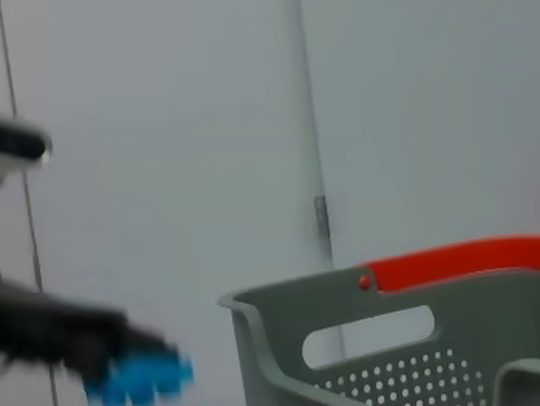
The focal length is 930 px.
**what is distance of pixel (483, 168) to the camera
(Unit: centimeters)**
77.2 centimeters.

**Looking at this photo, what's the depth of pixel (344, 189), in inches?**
Pixel (344, 189) sits about 37.3 inches away.

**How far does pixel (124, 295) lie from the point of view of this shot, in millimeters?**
It's roughly 922 millimeters from the lens.

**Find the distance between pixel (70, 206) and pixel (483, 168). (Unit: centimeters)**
They're about 38.8 centimeters apart.

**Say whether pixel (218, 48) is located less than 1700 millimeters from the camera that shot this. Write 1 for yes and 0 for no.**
1

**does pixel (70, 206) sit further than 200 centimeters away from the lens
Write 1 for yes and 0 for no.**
0

